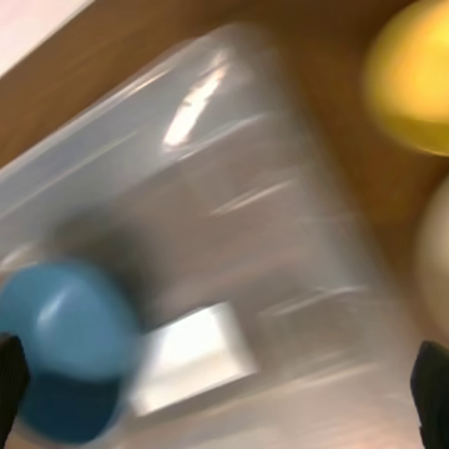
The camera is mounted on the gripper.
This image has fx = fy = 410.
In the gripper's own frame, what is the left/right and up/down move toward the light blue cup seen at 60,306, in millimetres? Left 157 mm / down 177 mm
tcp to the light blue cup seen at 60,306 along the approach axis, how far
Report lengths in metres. 0.266 m
